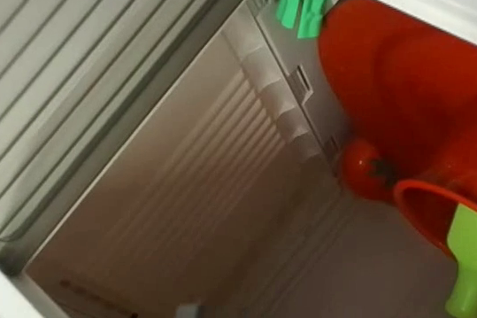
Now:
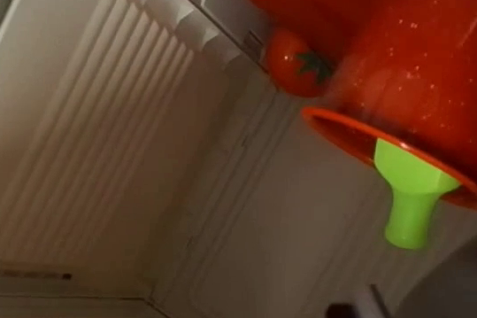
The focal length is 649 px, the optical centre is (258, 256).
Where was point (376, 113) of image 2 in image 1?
[466, 189]
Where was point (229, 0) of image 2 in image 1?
[323, 106]
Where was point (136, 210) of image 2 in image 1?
[205, 270]
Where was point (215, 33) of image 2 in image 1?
[305, 130]
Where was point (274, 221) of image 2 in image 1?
[323, 304]
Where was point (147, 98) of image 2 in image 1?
[240, 172]
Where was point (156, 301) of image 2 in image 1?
out of view
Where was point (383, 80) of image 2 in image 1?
[474, 164]
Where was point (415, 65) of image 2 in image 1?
out of view
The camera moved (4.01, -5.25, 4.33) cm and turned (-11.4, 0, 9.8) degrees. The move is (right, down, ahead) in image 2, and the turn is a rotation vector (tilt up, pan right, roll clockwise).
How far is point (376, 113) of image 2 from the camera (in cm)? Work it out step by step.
Match in image 1: (466, 189)
Lens distortion: small
Corrected for the turn = (466, 189) rotated by (11.4, 0, -9.8) degrees = (449, 18)
Parallax in y = 18 - 113 = -95 px
Pixels from centre = 18 - 256 = -238 px
Depth = (focal length * move down - pixels from centre * move ahead) / parallax = (649 * (-5.25) - (-238) * 4.33) / (-95) = (-3407.25 - (-1030.54)) / (-95) = -2376.71 / (-95) = 25.0 cm
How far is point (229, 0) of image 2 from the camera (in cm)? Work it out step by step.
Match in image 1: (323, 106)
Lens distortion: small
Corrected for the turn = (323, 106) rotated by (11.4, 0, -9.8) degrees = (288, -48)
Parallax in x = 288 - 229 = 59 px
Pixels from centre = 288 - 258 = 30 px
Depth = (focal length * move right - pixels from centre * move ahead) / parallax = (649 * 4.01 - 30 * 4.33) / 59 = (2602.49 - 129.9) / 59 = 2472.59 / 59 = 41.9 cm
